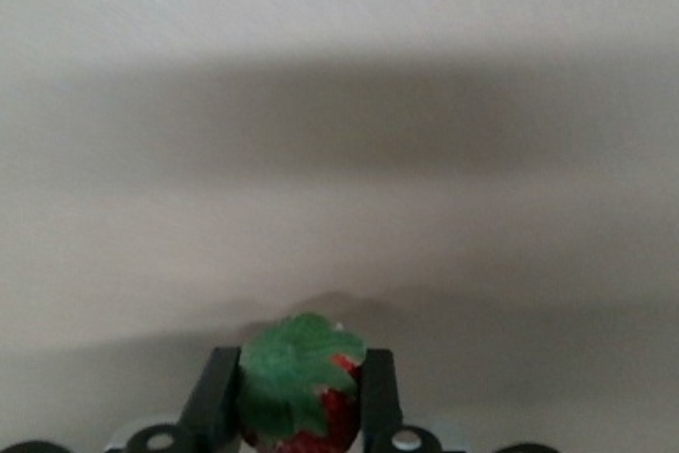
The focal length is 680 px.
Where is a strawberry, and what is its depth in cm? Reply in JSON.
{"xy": [298, 392], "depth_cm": 13.7}
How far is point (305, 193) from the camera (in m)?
0.162
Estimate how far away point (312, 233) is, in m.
0.164
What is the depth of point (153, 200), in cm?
16.3
